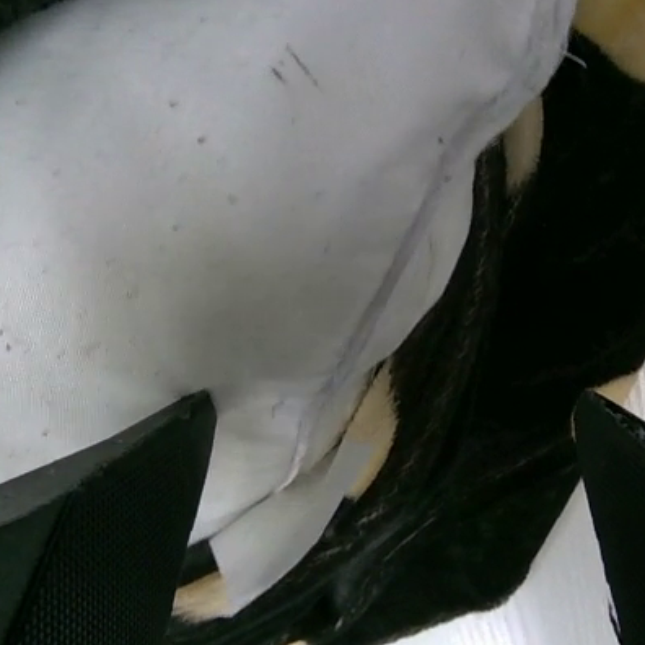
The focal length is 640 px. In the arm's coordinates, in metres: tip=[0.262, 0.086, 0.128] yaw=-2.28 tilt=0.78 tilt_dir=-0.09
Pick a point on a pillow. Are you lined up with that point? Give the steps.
Pillow: pixel (181, 163)
Where the gripper would land if lowered straight down: (525, 316)
Error right in the image: about -0.030 m
Error up in the image: about 0.055 m
Image right, in the arm's axes = (cos(yaw), sin(yaw)) = (cos(-2.28), sin(-2.28)) = (-0.651, -0.759)
Image up, in the arm's axes = (-sin(yaw), cos(yaw)) = (0.759, -0.651)
Move = error right * image right + error up * image up = -0.030 * (-0.651, -0.759) + 0.055 * (0.759, -0.651) = (0.061, -0.013) m
Goal = tip + move = (0.262, 0.086) + (0.061, -0.013) = (0.323, 0.073) m
Length of the move = sqrt(0.061^2 + (-0.013)^2) = 0.062 m
Lined up (within 0.02 m)? 0.062 >= 0.02, so no
